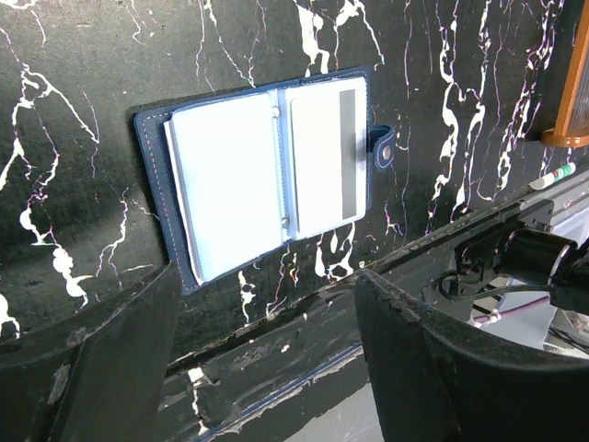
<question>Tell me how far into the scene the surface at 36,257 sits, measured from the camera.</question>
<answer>Somewhere near 7.0 in.</answer>
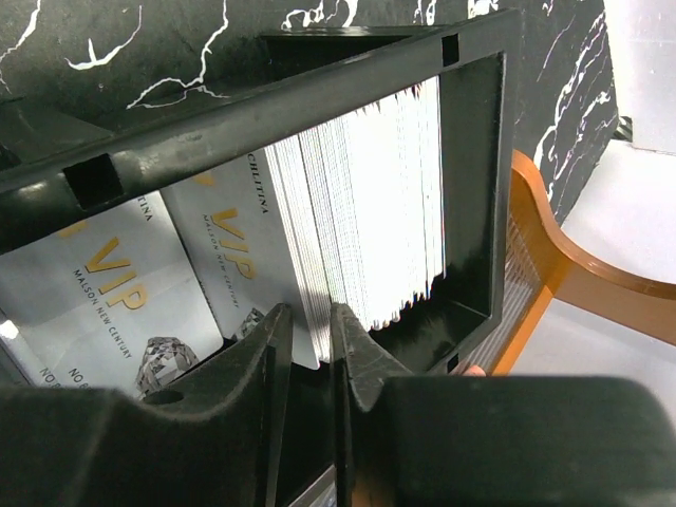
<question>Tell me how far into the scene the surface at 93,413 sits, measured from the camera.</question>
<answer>Somewhere near 1.3 in.</answer>
